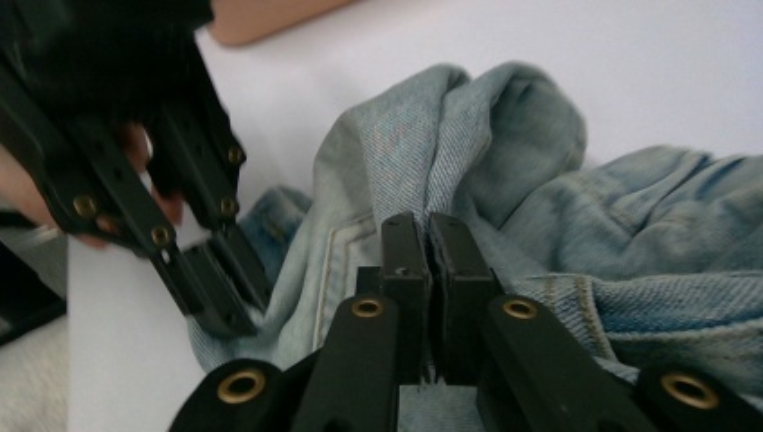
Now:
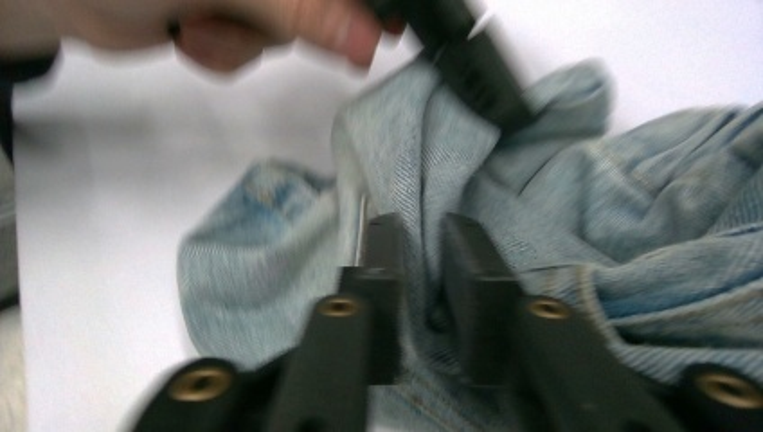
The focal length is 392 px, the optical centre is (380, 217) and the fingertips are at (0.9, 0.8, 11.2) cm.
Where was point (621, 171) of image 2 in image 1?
[601, 207]
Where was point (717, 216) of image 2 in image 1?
[706, 264]
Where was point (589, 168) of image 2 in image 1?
[569, 201]
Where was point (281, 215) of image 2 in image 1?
[285, 247]
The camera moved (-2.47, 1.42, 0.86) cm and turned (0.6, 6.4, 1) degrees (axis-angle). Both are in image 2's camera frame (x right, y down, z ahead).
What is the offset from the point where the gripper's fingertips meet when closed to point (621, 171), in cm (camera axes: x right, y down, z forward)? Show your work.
In image 1: (601, 207)
Lens distortion: small
With the camera's turn undone = (601, 207) rotated by (-0.6, -6.4, -1) degrees = (546, 208)
Parallax in x = 546 − 621 = -75 px
Pixels from centre = 546 − 380 = 166 px
Depth = (focal length × move right − pixels from centre × move ahead) / parallax = (392 × (-2.47) − 166 × 0.86) / (-75) = (-968.24 − 142.76) / (-75) = -1111 / (-75) = 14.8 cm
Right of the camera = (x − centre x) × depth / focal length = (621 − 380) × 14.8 / 392 = 9.1 cm
Down from the camera = (y − centre y) × depth / focal length = (171 − 217) × 14.8 / 392 = -1.7 cm
From the fingertips = (right, down, depth) − fingertips = (9.1, -1.7, 14.8) − (0.9, 0.8, 11.2) = (8.2, -2.5, 3.6) cm
Between the fingers? no
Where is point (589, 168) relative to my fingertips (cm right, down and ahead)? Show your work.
In image 1: (569, 201)
Lens distortion: small
With the camera's turn undone = (569, 201) rotated by (-0.6, -6.4, -1) degrees = (517, 203)
Parallax in x = 517 − 589 = -72 px
Pixels from centre = 517 − 380 = 137 px
Depth = (focal length × move right − pixels from centre × move ahead) / parallax = (392 × (-2.47) − 137 × 0.86) / (-72) = (-968.24 − 117.82) / (-72) = -1086.06 / (-72) = 15.1 cm
Right of the camera = (x − centre x) × depth / focal length = (589 − 380) × 15.1 / 392 = 8.1 cm
Down from the camera = (y − centre y) × depth / focal length = (168 − 217) × 15.1 / 392 = -1.9 cm
From the fingertips = (right, down, depth) − fingertips = (8.1, -1.9, 15.1) − (0.9, 0.8, 11.2) = (7.2, -2.7, 3.9) cm
Between the fingers? no
